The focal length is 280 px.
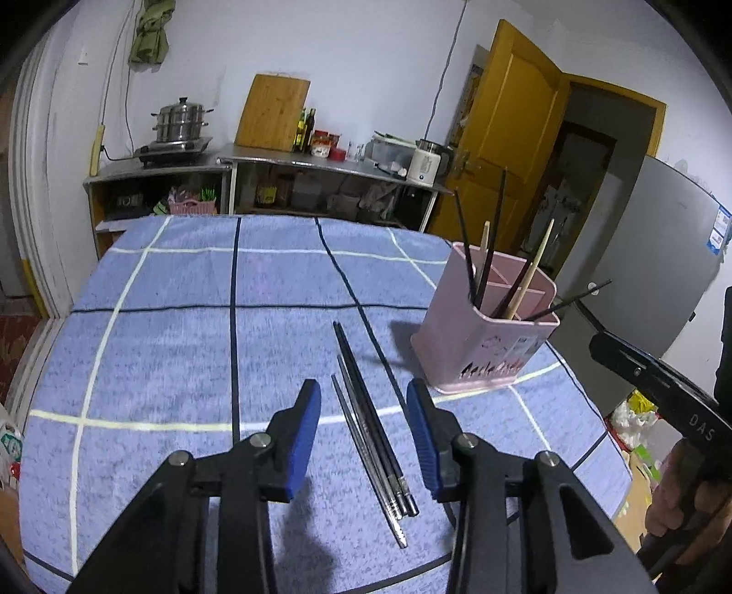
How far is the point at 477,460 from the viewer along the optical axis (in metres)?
0.07

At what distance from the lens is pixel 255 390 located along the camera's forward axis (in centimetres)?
24.5

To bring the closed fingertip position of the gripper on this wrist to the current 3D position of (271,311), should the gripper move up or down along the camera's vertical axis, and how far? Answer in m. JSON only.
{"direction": "up", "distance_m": 0.038}

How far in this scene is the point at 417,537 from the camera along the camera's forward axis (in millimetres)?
170

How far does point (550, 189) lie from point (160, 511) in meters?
4.06

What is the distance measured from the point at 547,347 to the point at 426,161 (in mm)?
1133

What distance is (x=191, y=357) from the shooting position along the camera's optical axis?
0.24 metres

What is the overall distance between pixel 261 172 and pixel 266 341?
4.357 feet

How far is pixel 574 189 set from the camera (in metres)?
2.69

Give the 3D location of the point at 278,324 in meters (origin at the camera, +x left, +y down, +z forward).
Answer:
(0.097, 0.012, 0.319)

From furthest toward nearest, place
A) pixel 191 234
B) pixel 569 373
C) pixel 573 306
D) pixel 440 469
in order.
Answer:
pixel 573 306 > pixel 191 234 > pixel 569 373 > pixel 440 469

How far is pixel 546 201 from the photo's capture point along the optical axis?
2.88 metres

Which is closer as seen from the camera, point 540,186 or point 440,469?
point 440,469

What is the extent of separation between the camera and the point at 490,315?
30.2cm

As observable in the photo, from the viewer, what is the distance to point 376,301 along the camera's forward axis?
1.315 ft

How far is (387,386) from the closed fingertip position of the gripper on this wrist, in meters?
0.17

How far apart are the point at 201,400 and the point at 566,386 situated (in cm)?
49.8

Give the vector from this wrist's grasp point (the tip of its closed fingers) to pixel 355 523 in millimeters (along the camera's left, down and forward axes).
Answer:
(4, 126, 42)

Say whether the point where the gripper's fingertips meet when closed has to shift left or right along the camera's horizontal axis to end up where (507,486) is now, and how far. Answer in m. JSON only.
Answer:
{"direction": "right", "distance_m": 0.039}

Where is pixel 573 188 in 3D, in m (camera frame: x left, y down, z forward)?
(-2.843, -1.680, 2.696)

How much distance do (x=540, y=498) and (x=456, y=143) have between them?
1.82 m

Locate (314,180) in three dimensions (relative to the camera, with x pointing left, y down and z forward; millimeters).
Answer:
(260, -746, 1430)

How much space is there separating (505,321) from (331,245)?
35.6cm

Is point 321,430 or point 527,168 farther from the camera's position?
point 527,168

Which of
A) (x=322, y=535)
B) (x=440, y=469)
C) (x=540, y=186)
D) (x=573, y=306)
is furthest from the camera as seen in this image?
(x=540, y=186)

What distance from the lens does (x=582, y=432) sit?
0.29m

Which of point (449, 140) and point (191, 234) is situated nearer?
point (191, 234)
